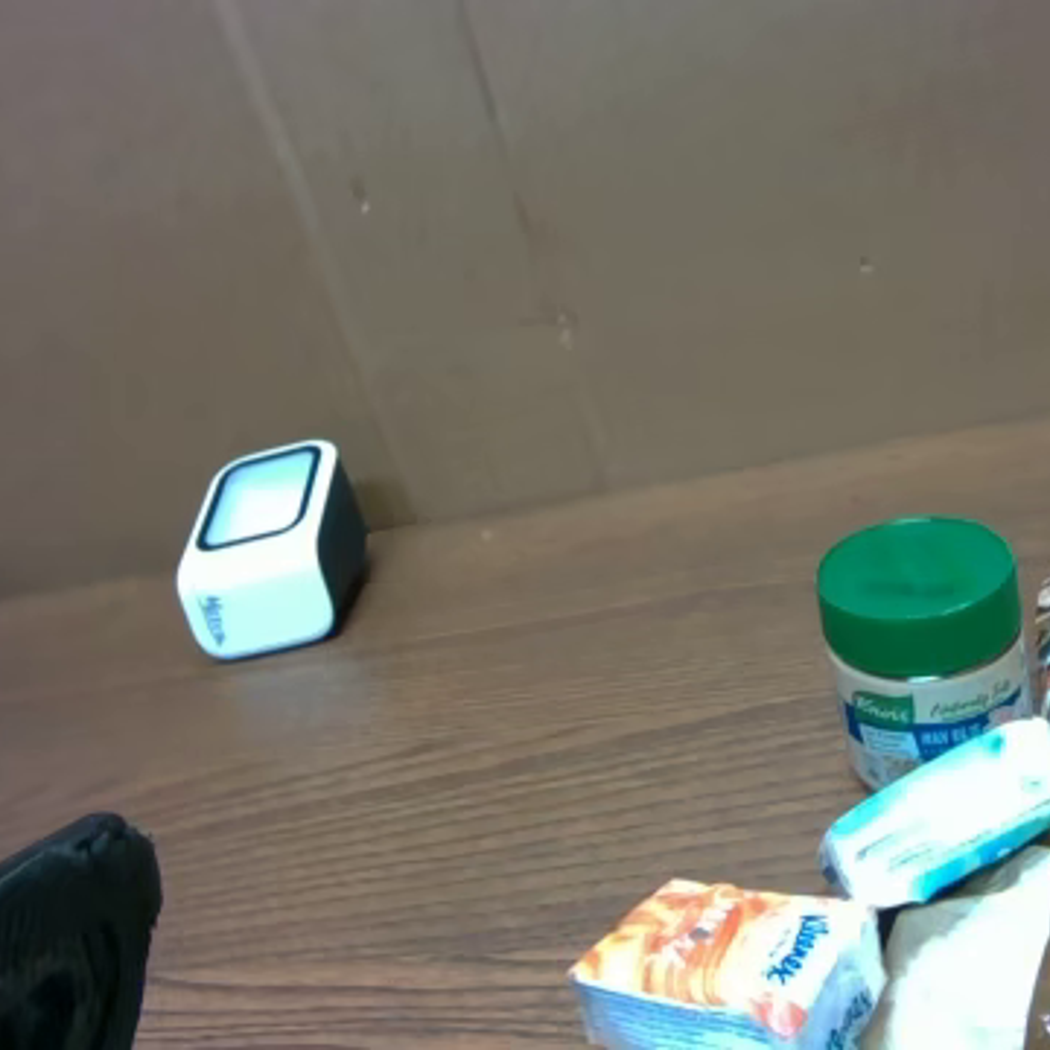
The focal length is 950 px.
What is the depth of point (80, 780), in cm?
49.3
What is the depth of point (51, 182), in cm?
62.4
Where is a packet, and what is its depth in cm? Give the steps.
Pixel: (730, 966)
Edges: (576, 965), (879, 965)
Size in the image = 879 - 576 = 303 px
Actual size ≈ 8.4 cm
Distance = focal length · actual size / size in the image = 950 · 8.4 / 303 = 26.3 cm
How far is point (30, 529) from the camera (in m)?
0.772
